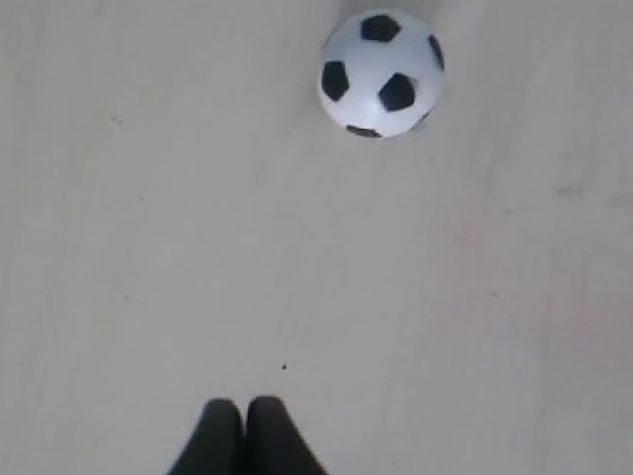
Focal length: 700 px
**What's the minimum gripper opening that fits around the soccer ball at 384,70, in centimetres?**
3 centimetres

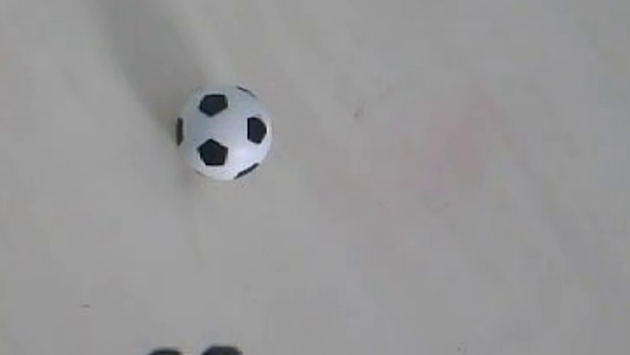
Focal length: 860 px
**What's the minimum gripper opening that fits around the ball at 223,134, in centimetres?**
4 centimetres

